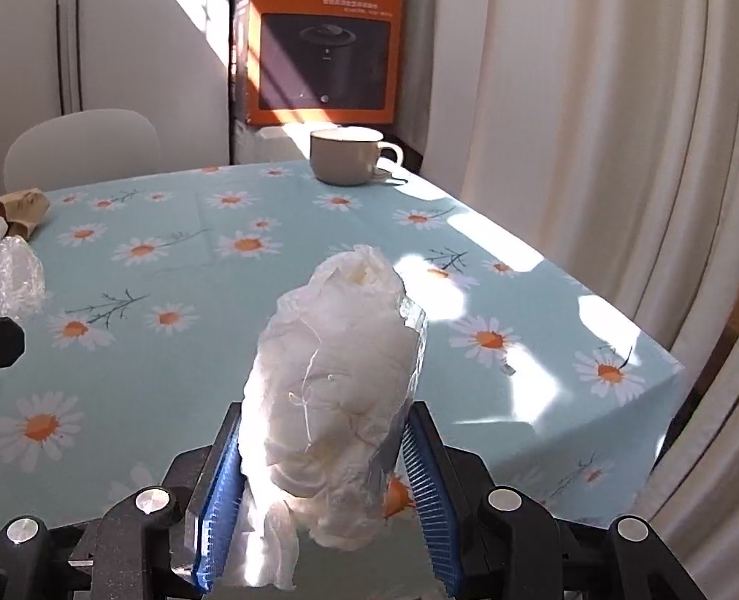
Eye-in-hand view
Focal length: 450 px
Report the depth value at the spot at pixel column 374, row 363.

About 9.9 centimetres.

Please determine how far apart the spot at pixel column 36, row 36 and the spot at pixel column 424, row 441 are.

About 147.4 centimetres.

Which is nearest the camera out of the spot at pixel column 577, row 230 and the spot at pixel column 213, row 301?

The spot at pixel column 213, row 301.

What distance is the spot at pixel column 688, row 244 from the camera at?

About 53.6 centimetres.

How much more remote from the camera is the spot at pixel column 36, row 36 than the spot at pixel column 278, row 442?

About 78.1 centimetres.

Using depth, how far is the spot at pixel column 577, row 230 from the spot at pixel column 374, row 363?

About 78.0 centimetres.

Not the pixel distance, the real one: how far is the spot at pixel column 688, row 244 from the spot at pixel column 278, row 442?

About 67.3 centimetres.

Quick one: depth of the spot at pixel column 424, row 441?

About 10.1 centimetres.

